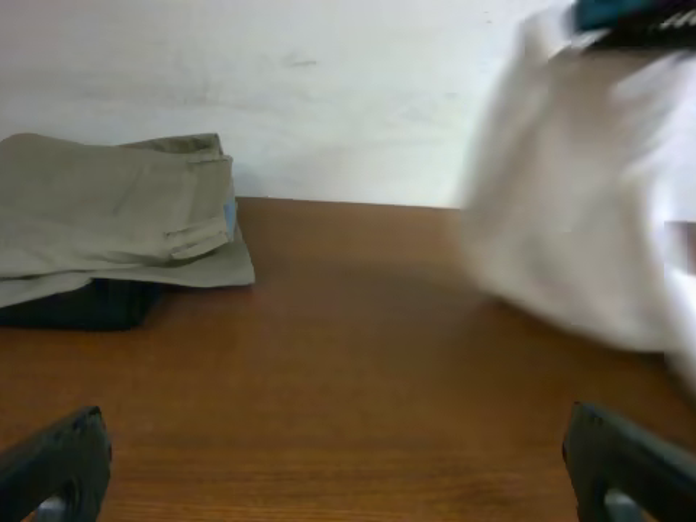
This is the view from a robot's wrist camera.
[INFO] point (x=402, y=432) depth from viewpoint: 12.1 in
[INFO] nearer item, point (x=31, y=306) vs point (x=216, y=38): Point (x=31, y=306)
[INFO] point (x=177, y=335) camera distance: 14.6 in
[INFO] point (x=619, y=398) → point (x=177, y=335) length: 13.4 in
